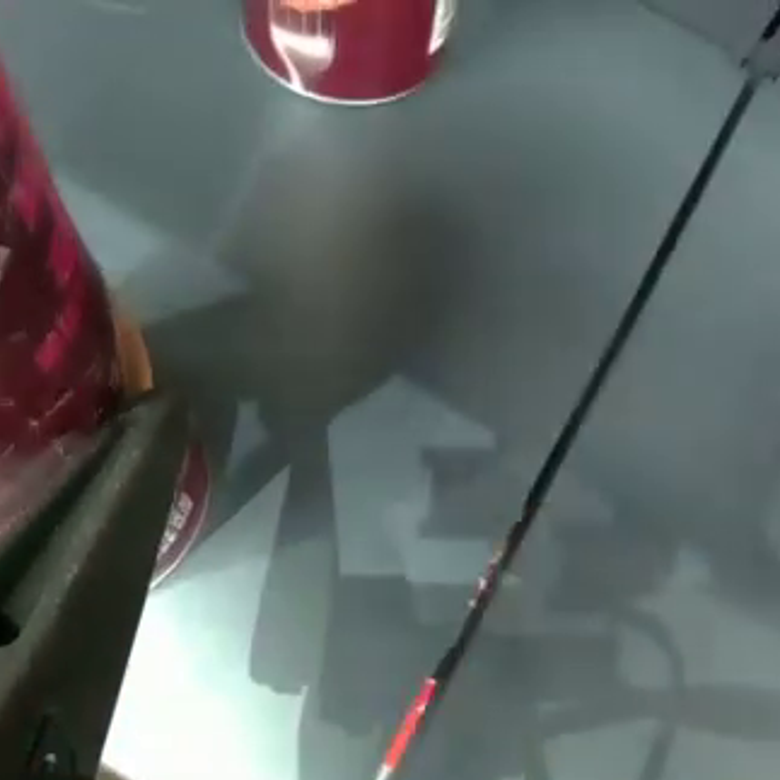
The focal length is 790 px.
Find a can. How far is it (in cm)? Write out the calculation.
Pixel: (351, 49)
Edge pixels: (254, 53), (435, 53)
Size in the image = 435 - 254 = 181 px
Physical size ≈ 5.8 cm
Depth = focal length × physical size / size in the image = 790 × 5.8 / 181 = 25.3 cm
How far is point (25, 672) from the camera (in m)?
0.07
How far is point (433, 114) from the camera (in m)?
0.27
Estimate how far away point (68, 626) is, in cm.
8.2
